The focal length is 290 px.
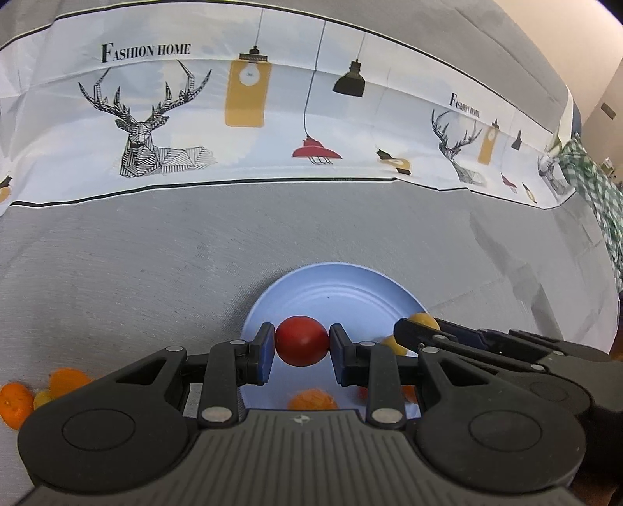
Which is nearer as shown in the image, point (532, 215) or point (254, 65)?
point (254, 65)

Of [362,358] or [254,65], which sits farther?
[254,65]

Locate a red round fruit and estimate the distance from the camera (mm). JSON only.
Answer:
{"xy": [301, 341], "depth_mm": 143}

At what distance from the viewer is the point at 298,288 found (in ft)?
0.853

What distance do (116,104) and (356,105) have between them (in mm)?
387

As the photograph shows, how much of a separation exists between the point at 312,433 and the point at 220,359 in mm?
45

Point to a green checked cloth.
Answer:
(592, 175)

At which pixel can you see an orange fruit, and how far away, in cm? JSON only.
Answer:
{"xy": [311, 401], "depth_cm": 19.0}

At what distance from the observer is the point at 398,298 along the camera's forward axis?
284 millimetres

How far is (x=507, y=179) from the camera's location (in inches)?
26.60

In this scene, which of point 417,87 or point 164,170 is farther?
point 417,87

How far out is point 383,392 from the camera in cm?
7.1

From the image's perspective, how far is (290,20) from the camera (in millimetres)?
309

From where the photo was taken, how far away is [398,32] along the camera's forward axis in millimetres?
357

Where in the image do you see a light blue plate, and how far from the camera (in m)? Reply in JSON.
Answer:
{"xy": [331, 283], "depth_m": 0.277}

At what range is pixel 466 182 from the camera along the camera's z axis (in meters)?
0.544

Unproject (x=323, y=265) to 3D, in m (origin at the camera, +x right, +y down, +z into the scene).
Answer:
(0.018, 0.003, 0.269)

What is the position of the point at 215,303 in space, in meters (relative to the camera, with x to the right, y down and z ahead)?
(-0.078, 0.037, 0.246)

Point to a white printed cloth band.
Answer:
[272,116]

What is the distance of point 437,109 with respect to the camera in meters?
0.491

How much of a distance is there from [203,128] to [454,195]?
447 mm

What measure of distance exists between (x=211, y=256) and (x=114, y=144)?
0.232 meters
